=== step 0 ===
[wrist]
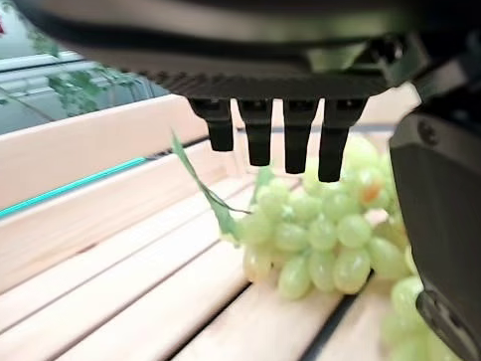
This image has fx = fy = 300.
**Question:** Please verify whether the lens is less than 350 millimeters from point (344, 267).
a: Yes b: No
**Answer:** a

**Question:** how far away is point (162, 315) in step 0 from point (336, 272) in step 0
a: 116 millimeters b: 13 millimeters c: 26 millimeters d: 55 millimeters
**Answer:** a

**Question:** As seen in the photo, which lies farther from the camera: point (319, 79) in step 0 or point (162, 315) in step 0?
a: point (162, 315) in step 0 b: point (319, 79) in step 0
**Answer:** a

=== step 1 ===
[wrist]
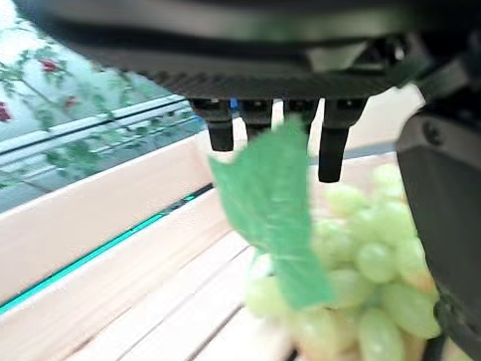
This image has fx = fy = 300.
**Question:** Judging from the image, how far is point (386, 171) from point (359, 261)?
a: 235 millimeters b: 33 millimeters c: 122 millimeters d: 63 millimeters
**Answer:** d

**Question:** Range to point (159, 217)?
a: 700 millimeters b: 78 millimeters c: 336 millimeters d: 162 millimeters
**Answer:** c

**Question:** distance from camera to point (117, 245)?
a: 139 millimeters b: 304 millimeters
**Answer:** b

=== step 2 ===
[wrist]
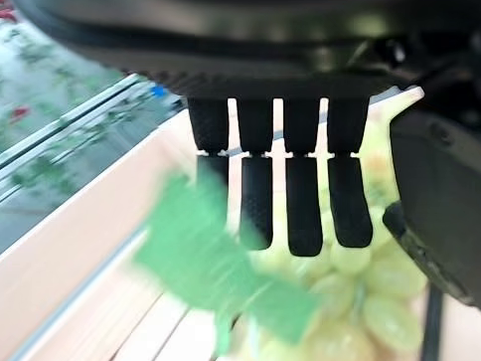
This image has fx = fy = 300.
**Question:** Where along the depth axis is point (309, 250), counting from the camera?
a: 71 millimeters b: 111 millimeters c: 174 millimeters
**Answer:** b

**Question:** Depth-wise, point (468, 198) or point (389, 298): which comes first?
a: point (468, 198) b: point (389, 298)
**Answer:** a

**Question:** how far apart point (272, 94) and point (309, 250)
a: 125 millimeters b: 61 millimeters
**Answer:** b

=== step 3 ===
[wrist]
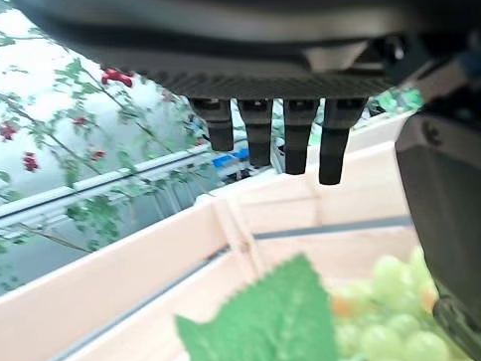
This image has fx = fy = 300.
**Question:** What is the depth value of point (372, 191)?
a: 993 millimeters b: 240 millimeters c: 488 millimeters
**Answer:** b

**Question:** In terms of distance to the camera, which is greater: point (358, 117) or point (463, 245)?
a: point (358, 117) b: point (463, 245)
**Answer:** a

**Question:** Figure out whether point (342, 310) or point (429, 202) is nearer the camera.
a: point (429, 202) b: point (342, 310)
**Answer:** a

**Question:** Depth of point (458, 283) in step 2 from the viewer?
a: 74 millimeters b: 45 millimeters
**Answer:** a

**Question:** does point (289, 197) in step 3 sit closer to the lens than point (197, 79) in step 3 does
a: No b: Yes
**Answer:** a

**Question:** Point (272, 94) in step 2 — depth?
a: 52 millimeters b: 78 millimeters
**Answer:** b

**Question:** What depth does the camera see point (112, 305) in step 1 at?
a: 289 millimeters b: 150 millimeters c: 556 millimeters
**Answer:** a

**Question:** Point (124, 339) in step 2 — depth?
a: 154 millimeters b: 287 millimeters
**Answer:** b

